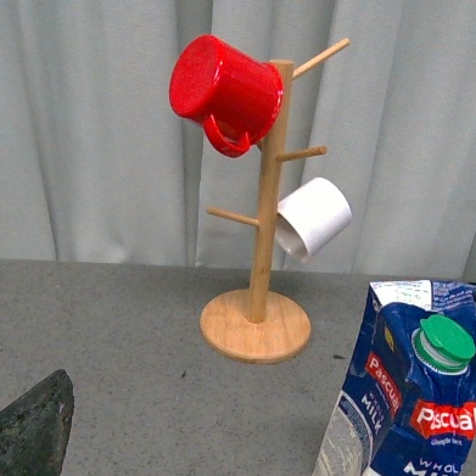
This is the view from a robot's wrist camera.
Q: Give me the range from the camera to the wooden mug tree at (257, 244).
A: Approx. 514 mm
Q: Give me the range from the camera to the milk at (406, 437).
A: Approx. 266 mm
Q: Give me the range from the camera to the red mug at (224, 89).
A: Approx. 371 mm
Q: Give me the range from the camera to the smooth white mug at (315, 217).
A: Approx. 496 mm
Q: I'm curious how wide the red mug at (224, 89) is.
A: Approx. 94 mm
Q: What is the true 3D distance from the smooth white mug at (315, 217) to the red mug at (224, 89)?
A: Approx. 173 mm
